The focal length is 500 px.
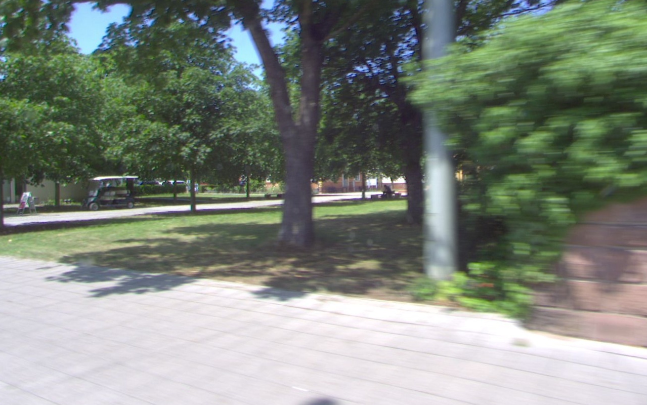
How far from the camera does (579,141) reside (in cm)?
367

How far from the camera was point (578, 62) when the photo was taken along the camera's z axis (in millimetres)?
3414

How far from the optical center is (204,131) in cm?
2718

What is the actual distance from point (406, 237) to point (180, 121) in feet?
49.9

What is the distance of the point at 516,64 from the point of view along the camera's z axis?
3516 mm

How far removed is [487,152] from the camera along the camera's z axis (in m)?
4.11

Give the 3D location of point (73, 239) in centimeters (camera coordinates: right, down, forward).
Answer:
(-637, 90, 1288)

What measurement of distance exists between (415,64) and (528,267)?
1.89 m

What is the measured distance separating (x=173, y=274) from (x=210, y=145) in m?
15.4

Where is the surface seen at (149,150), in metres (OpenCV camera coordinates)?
(-7.35, -2.14, 21.21)

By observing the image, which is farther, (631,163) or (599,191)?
(599,191)

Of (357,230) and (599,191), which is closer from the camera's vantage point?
(599,191)

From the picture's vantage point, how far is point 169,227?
15362 mm

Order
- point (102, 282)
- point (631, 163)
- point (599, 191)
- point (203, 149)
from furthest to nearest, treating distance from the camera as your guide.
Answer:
point (203, 149), point (102, 282), point (599, 191), point (631, 163)

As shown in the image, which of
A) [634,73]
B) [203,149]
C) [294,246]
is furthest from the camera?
[203,149]

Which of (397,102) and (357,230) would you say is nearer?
(357,230)

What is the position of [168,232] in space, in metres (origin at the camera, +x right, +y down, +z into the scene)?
(-4.26, 0.79, 13.84)

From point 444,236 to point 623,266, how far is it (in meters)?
2.02

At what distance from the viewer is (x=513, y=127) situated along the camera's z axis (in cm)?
387

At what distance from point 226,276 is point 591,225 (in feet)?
16.0

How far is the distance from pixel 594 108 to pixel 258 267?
5.53 metres

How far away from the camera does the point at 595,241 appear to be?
148 inches

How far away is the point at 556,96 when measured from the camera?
11.9ft
